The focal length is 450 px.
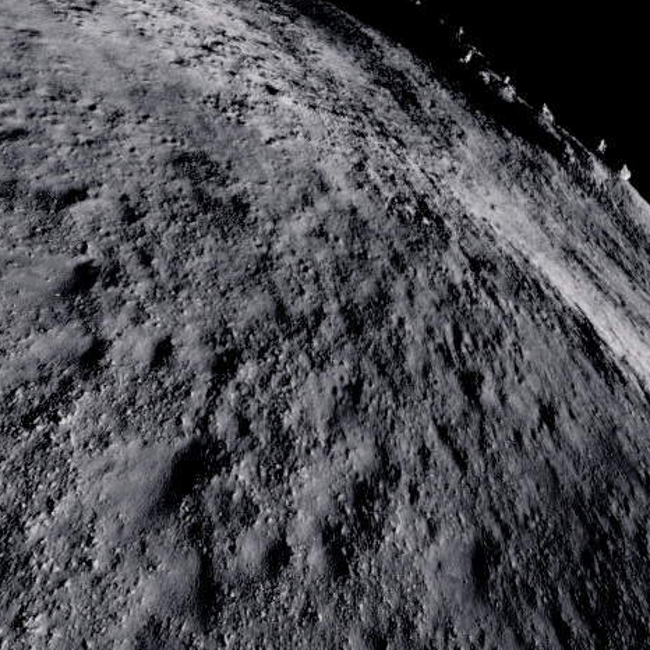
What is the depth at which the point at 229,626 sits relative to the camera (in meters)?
5.81

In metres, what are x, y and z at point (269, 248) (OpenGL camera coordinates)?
(-1.44, 1.98, -11.97)

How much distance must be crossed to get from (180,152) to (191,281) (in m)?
5.11

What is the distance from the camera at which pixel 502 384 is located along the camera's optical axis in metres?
13.1

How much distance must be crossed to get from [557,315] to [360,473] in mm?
15837

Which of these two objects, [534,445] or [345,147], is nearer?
[534,445]

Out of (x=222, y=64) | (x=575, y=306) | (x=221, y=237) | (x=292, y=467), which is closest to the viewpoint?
(x=292, y=467)

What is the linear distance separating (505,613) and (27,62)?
16.5 meters

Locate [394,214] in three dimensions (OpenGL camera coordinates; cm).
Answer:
(283, 445, -1829)

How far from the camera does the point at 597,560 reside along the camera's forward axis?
978cm

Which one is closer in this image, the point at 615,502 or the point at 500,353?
the point at 615,502

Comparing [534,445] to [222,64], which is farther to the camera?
[222,64]

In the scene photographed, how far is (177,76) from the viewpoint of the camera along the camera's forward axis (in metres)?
16.4

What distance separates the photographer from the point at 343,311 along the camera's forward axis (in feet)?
38.7

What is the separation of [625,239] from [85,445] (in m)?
74.6

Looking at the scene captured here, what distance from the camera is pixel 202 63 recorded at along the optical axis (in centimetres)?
1855

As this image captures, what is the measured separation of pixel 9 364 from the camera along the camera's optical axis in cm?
673

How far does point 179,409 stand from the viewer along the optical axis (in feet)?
24.9

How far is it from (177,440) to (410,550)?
4.55 metres

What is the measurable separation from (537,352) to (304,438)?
439 inches

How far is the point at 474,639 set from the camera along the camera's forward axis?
23.6ft

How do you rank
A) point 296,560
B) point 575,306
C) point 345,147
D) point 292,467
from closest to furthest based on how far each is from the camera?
point 296,560 < point 292,467 < point 345,147 < point 575,306

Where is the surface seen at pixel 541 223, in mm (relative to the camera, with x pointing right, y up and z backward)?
(21471, 9891, -44062)
